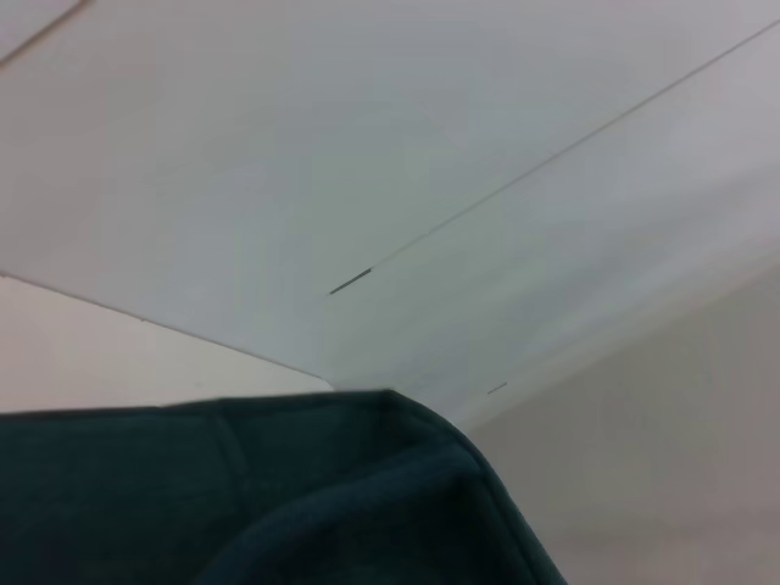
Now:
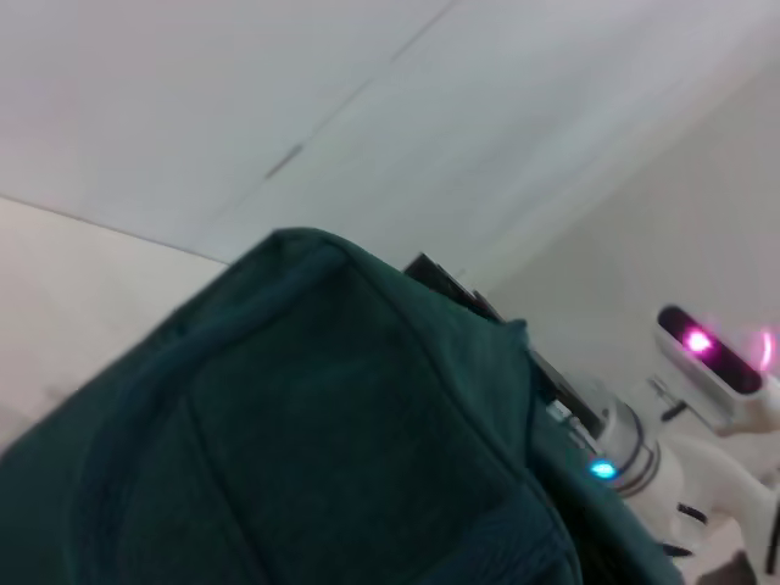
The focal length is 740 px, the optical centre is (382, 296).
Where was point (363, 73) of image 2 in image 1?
[447, 217]
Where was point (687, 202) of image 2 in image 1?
[745, 354]
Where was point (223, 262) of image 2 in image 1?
[273, 362]
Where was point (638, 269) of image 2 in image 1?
[682, 411]
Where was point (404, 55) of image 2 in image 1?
[490, 205]
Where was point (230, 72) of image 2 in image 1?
[318, 209]
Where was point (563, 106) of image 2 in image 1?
[638, 255]
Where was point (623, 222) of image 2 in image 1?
[675, 360]
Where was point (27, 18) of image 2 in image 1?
[133, 155]
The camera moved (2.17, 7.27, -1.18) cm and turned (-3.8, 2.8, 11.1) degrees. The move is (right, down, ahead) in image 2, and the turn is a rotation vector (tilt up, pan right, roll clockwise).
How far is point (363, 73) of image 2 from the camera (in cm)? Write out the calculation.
Match in image 1: (447, 217)
Lens distortion: small
Corrected for the turn = (447, 217) rotated by (3.8, -2.8, -11.1) degrees = (390, 160)
Disparity in y = 160 - 73 = 87 px
Pixels from centre = 160 - 296 = -136 px
Depth = (focal length * move down - pixels from centre * move ahead) / disparity = (740 * 7.27 - (-136) * (-1.18)) / 87 = (5379.8 - 160.48) / 87 = 5219.32 / 87 = 60.0 cm
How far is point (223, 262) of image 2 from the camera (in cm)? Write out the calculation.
Match in image 1: (273, 362)
Lens distortion: small
Corrected for the turn = (273, 362) rotated by (3.8, -2.8, -11.1) degrees = (247, 337)
Disparity in y = 337 - 262 = 75 px
Pixels from centre = 337 - 296 = 41 px
Depth = (focal length * move down - pixels from centre * move ahead) / disparity = (740 * 7.27 - 41 * (-1.18)) / 75 = (5379.8 - (-48.38)) / 75 = 5428.18 / 75 = 72.4 cm
